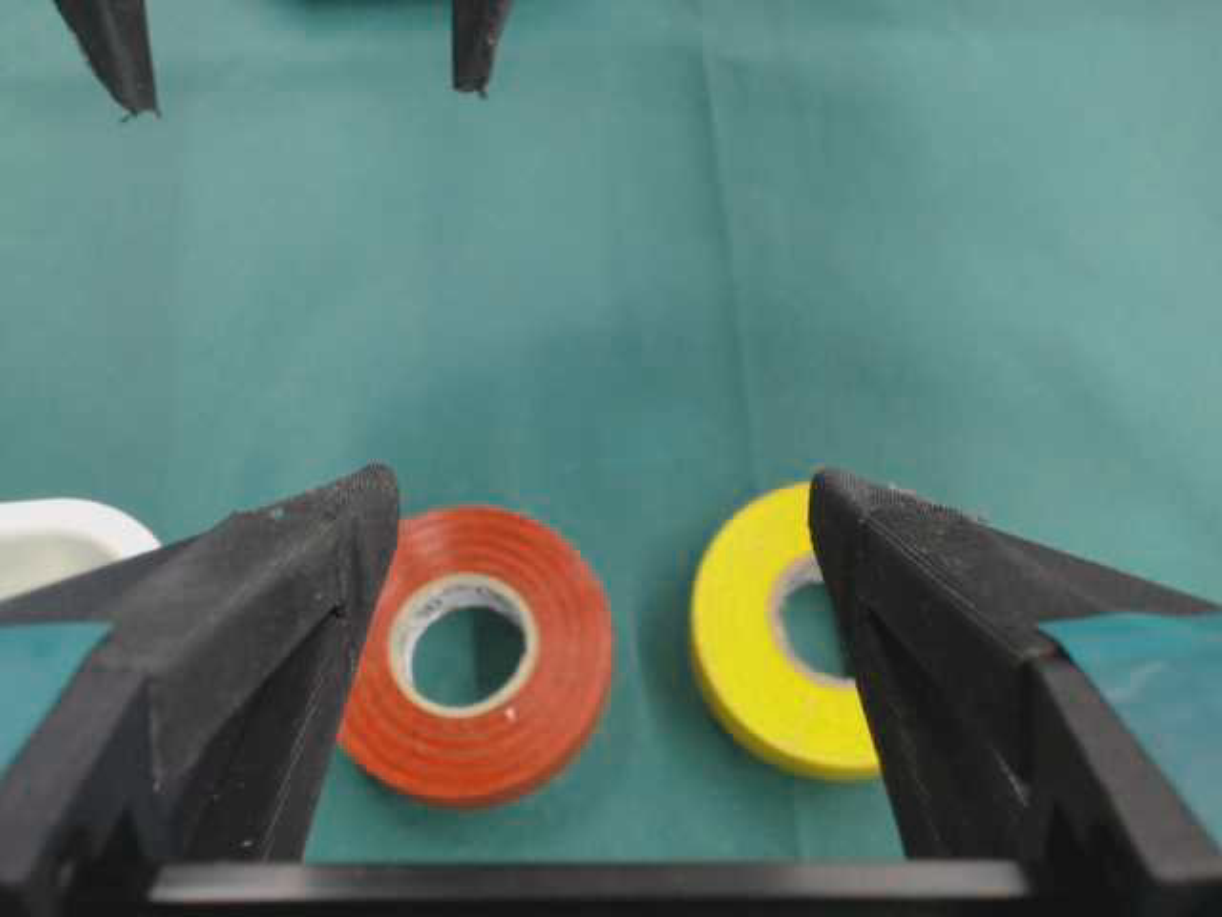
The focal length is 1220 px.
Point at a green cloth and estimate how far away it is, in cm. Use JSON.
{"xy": [732, 247], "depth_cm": 38.4}
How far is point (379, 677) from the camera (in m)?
0.305
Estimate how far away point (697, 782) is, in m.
0.312
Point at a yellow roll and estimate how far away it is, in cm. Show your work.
Pixel: (795, 715)
Opposite edges: (736, 516), (801, 773)
Size in pixels = sqrt((801 - 736)^2 + (773 - 516)^2) = 265 px
Real size: about 6.8 cm
Distance = focal length * real size / size in pixels = 1220 * 6.8 / 265 = 31.3 cm
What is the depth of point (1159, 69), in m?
0.414
